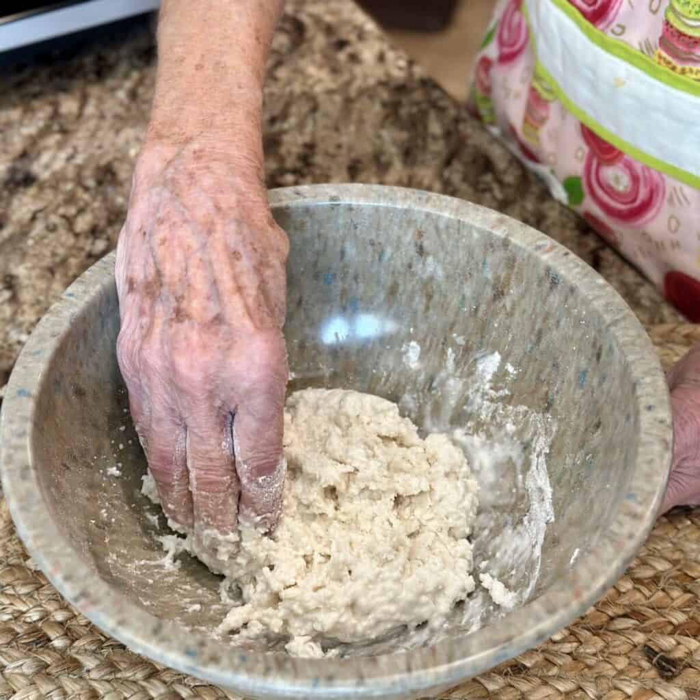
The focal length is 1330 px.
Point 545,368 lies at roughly twenty-four inches from the camera.
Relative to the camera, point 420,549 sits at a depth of twenty-three inches.
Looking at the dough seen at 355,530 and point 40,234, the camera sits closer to the dough seen at 355,530.
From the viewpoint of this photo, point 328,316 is twenty-six inches away.
